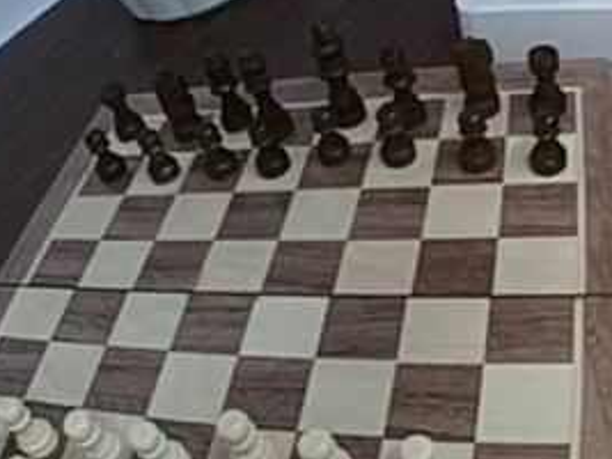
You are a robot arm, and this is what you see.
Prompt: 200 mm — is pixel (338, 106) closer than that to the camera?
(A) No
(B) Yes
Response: A

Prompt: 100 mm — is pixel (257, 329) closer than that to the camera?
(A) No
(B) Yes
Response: A

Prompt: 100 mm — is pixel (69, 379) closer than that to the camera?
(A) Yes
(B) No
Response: B

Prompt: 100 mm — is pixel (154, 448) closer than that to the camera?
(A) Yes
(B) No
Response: B

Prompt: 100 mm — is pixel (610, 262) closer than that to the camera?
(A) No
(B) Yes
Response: A

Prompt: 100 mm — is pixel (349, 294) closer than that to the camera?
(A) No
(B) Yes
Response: A

